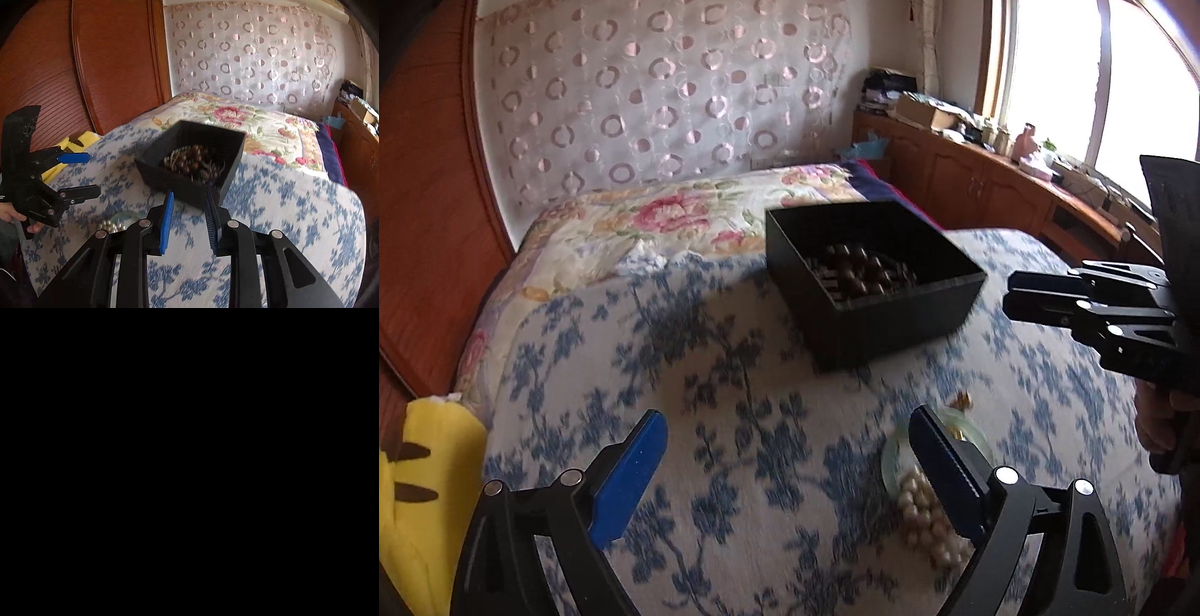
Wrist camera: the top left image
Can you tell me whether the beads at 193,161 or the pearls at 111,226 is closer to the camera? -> pearls
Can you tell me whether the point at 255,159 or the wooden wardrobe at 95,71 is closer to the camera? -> point at 255,159
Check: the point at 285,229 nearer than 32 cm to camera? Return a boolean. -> True
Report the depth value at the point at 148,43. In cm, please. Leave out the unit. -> 90.2
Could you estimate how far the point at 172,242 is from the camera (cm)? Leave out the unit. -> 15.6
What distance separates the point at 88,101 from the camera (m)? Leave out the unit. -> 0.687
